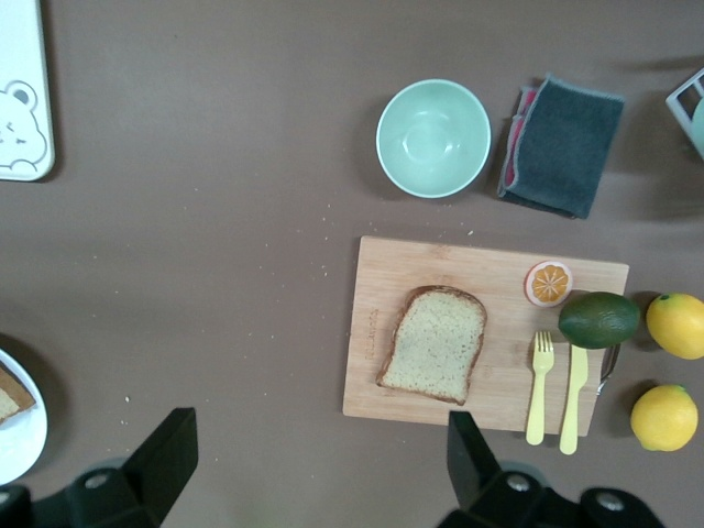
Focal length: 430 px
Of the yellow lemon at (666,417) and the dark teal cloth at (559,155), the dark teal cloth is less tall.
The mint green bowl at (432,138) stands 5.1 centimetres high.
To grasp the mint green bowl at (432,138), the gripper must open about 11.7 centimetres.
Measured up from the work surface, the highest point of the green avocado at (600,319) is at 7.8 centimetres.
